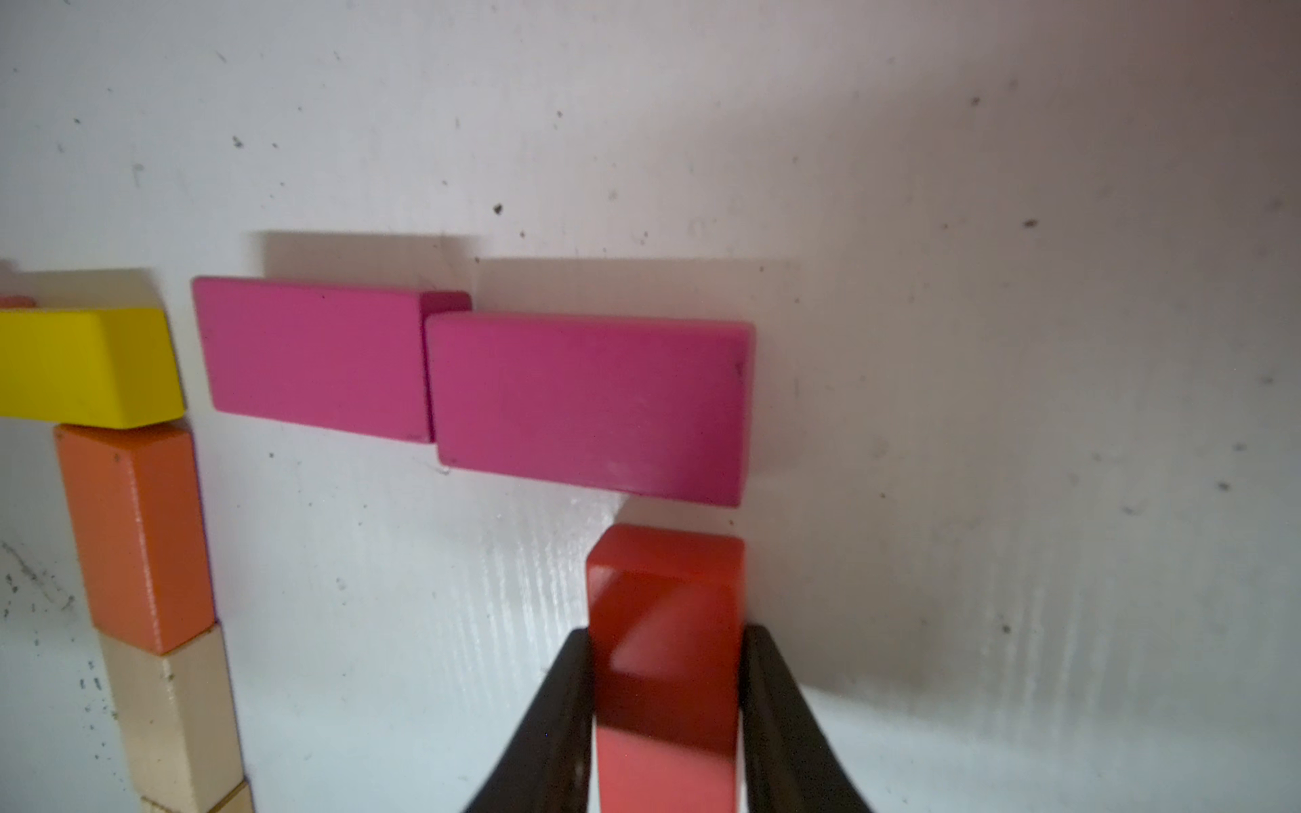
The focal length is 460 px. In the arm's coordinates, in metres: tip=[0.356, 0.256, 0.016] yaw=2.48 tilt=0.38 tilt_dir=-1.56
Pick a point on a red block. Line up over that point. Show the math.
Red block: at (665, 599)
Going straight down, the gripper lands at: (660, 660)
Gap right in the picture ~ 0.002 m
Gap up in the picture ~ 0.018 m
Picture right, in the arm's axes = (cos(yaw), sin(yaw)) = (cos(2.48), sin(2.48)) = (-0.789, 0.614)
Picture up, in the arm's axes = (-sin(yaw), cos(yaw)) = (-0.614, -0.789)
Move = gap right * picture right + gap up * picture up = 0.002 * (-0.789, 0.614) + 0.018 * (-0.614, -0.789) = (-0.013, -0.013) m
Target = tip + move = (0.356, 0.256) + (-0.013, -0.013) = (0.343, 0.243) m
Length of the move = sqrt((-0.013)**2 + (-0.013)**2) = 0.018 m
Lined up before moving (within 0.02 m)? 0.018 < 0.02, so yes
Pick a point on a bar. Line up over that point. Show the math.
Bar: at (588, 403)
Going straight down, the gripper lands at: (660, 660)
Gap right in the picture ~ -0.011 m
Gap up in the picture ~ 0.052 m
Picture right, in the arm's axes = (cos(yaw), sin(yaw)) = (cos(2.48), sin(2.48)) = (-0.789, 0.614)
Picture up, in the arm's axes = (-sin(yaw), cos(yaw)) = (-0.614, -0.789)
Move = gap right * picture right + gap up * picture up = -0.011 * (-0.789, 0.614) + 0.052 * (-0.614, -0.789) = (-0.023, -0.048) m
Target = tip + move = (0.356, 0.256) + (-0.023, -0.048) = (0.333, 0.208) m
Length of the move = sqrt((-0.023)**2 + (-0.048)**2) = 0.053 m
Lined up before moving (within 0.02 m)? 0.053 >= 0.02, so no
